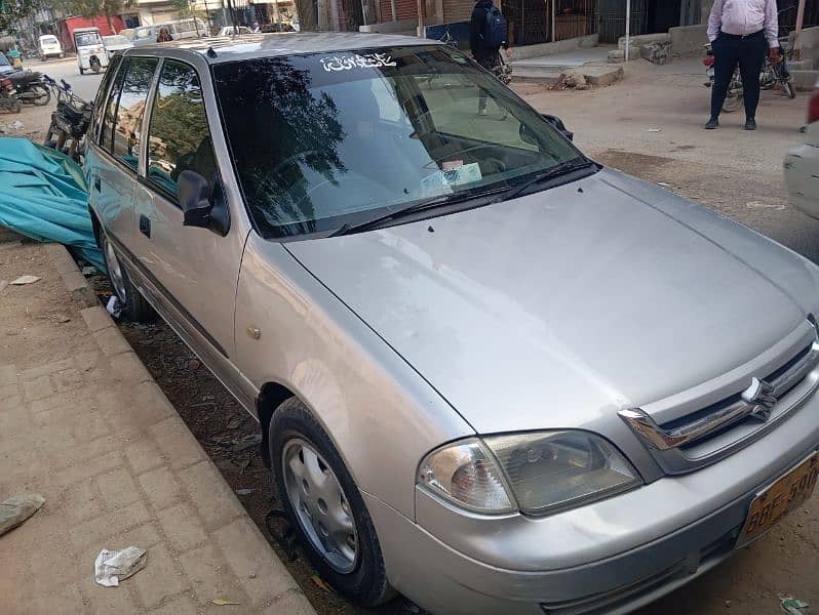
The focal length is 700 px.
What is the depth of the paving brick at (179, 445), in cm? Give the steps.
Endpoints: (161, 420), (192, 465)
Physical span ≈ 24.0 cm
Span in pixels = √((192 − 161)² + (465 − 420)²) = 55 px
Depth = focal length × physical span ÷ span in pixels = 700 × 24.0 ÷ 55 = 305.5 cm
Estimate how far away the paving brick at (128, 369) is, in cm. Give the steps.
Endpoints: (109, 358), (153, 380)
Physical span ≈ 26.2 cm
Span in pixels = √((153 − 109)² + (380 − 358)²) = 49 px
Depth = focal length × physical span ÷ span in pixels = 700 × 26.2 ÷ 49 = 374.3 cm
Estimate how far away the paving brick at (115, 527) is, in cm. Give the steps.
Endpoints: (73, 530), (149, 515)
Physical span ≈ 29.3 cm
Span in pixels = √((149 − 73)² + (530 − 515)²) = 77 px
Depth = focal length × physical span ÷ span in pixels = 700 × 29.3 ÷ 77 = 266.4 cm
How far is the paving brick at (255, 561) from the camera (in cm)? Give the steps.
Endpoints: (228, 524), (277, 598)
Physical span ≈ 30.4 cm
Span in pixels = √((277 − 228)² + (598 − 524)²) = 89 px
Depth = focal length × physical span ÷ span in pixels = 700 × 30.4 ÷ 89 = 239.1 cm
